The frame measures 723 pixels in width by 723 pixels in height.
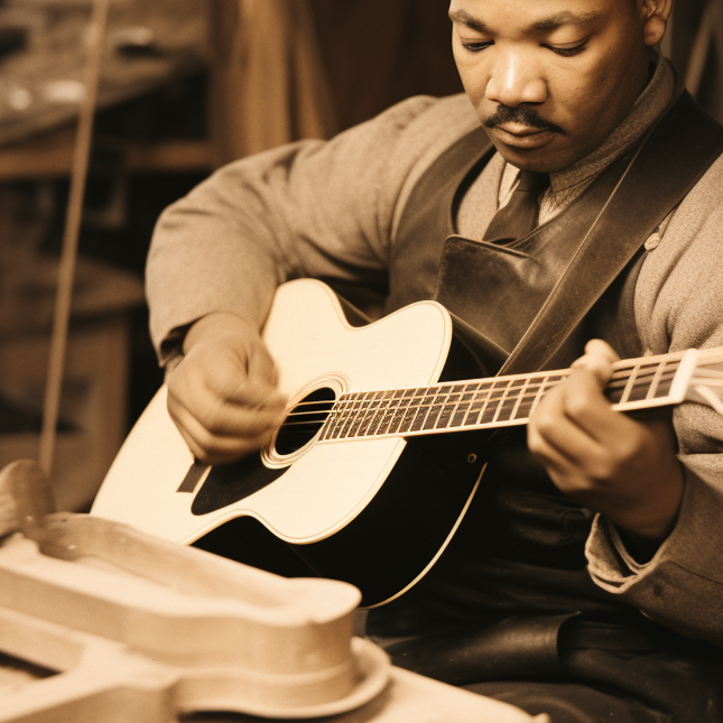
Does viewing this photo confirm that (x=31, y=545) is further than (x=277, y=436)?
No

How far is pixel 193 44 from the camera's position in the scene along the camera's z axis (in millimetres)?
3470

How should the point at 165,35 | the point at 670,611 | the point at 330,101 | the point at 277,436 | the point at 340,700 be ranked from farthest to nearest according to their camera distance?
the point at 165,35 → the point at 330,101 → the point at 277,436 → the point at 670,611 → the point at 340,700

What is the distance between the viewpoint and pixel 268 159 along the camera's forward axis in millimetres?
1855

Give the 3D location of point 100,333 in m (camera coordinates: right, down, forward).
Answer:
(-0.68, -0.07, 3.43)

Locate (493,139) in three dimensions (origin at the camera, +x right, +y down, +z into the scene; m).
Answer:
(0.14, -0.24, 1.41)

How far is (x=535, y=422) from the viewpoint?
1.07 meters

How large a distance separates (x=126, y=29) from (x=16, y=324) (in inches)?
33.5

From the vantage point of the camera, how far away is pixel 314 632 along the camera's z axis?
93cm

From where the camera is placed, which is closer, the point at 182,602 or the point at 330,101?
the point at 182,602

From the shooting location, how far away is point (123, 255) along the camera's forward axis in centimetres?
365

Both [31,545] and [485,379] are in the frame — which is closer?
[31,545]

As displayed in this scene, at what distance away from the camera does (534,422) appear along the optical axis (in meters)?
1.07

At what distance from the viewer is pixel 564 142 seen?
137 centimetres

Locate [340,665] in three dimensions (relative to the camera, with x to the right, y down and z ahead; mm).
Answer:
(-15, 217, 943)

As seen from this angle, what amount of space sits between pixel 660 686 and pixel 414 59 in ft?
4.79

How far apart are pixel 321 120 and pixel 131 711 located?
70.6 inches

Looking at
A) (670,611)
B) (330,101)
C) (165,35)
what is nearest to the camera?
(670,611)

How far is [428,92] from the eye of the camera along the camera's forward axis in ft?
8.06

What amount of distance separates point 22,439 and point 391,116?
204 centimetres

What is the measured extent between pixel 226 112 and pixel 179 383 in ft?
4.42

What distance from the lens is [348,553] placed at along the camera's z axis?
52.6 inches

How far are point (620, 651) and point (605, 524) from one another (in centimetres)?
26
